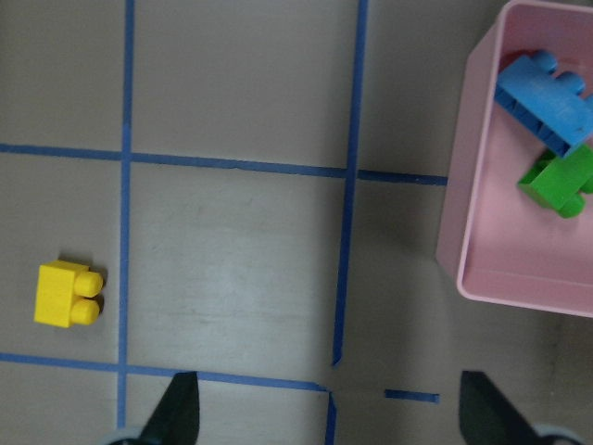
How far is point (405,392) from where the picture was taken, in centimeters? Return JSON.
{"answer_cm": 47.4}
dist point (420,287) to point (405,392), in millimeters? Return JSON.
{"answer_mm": 119}
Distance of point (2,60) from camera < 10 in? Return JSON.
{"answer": false}
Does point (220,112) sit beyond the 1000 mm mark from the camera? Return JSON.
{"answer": false}
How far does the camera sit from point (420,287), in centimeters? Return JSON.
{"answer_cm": 46.1}
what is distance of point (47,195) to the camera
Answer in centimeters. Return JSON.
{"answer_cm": 46.8}
